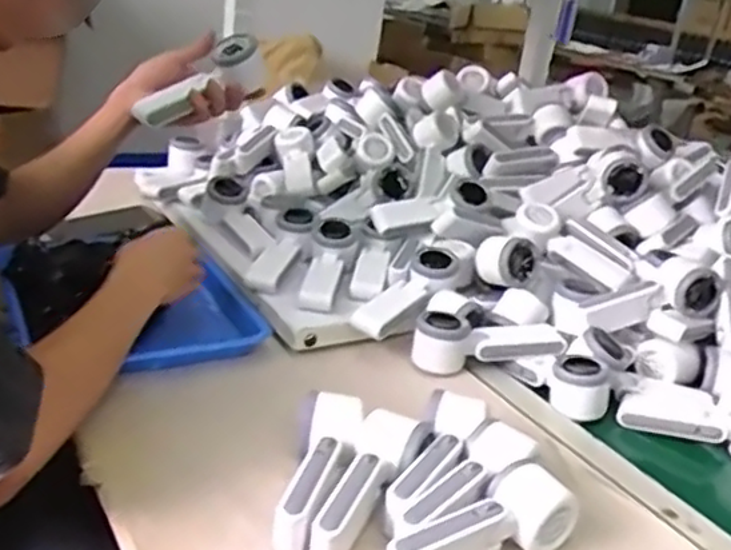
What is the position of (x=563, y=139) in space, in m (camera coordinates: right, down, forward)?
(0.292, -0.199, 1.140)

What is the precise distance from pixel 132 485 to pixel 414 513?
0.235 metres

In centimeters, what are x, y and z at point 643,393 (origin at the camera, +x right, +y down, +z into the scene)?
(30.3, 12.9, 84.4)

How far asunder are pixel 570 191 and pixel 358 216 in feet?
0.961

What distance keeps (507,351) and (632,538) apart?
0.877 ft

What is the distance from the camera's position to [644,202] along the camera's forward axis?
1040 mm

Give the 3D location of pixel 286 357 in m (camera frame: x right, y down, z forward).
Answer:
(-0.087, 0.090, 0.845)

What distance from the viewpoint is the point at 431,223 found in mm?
1020

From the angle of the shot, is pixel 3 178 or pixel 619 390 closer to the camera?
pixel 619 390

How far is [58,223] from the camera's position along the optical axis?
1031 mm

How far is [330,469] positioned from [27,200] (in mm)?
587

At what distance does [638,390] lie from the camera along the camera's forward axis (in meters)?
0.846

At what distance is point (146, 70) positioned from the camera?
928 mm

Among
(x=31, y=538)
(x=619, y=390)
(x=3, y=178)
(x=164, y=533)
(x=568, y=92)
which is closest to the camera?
(x=164, y=533)

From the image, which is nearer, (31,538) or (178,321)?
(31,538)

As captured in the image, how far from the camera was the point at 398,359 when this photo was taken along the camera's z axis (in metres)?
0.882

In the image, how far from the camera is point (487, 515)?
577 mm

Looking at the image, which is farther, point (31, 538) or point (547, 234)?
point (547, 234)

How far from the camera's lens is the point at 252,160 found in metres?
1.192

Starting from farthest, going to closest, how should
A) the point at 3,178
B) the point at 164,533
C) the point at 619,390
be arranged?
1. the point at 3,178
2. the point at 619,390
3. the point at 164,533

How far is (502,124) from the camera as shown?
1199 millimetres

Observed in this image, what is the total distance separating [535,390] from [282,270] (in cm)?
33.7

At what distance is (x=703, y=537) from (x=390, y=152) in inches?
28.04
